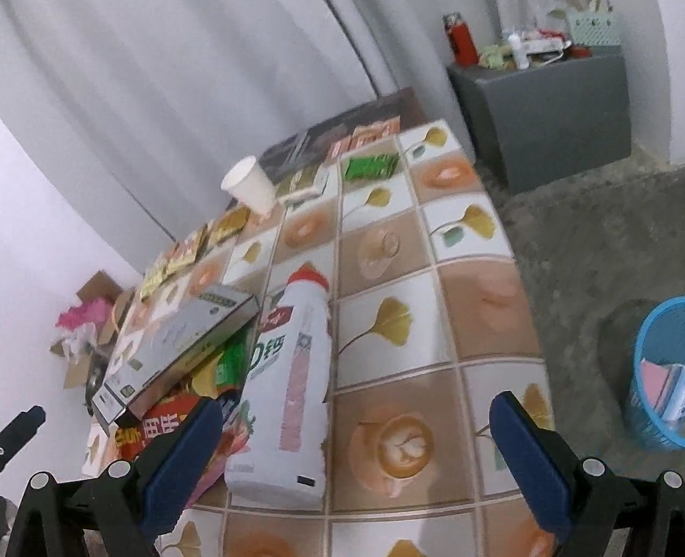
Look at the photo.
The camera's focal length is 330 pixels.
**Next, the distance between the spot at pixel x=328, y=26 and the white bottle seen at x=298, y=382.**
~100.9 cm

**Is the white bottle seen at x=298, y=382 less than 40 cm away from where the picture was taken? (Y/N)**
Y

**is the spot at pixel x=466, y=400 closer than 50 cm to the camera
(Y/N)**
Y

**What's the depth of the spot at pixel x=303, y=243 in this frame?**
~42.2 cm

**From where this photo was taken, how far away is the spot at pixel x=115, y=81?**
~88.4 cm

